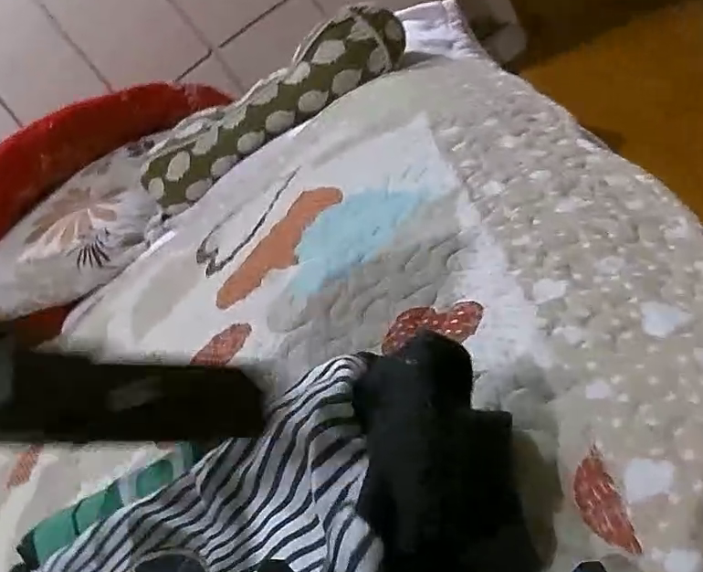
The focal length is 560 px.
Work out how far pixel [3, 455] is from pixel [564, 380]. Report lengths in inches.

26.7 inches

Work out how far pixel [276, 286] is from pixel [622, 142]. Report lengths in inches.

52.4 inches

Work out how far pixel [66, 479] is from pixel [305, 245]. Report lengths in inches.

10.0 inches

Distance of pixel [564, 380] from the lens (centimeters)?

17.0 centimeters

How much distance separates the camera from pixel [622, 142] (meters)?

1.369 meters

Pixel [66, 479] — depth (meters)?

0.377 meters

